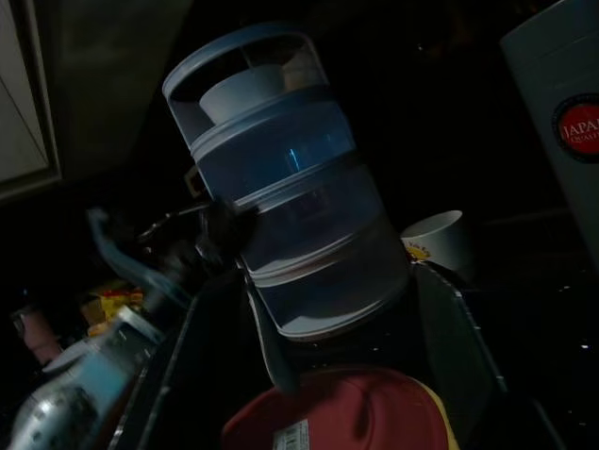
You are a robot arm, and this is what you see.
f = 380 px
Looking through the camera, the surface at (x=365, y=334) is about 0.49 meters away.
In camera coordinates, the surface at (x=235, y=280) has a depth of 0.09 meters.
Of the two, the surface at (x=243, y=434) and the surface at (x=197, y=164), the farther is the surface at (x=197, y=164).
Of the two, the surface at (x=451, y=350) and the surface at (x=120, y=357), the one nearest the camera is the surface at (x=451, y=350).
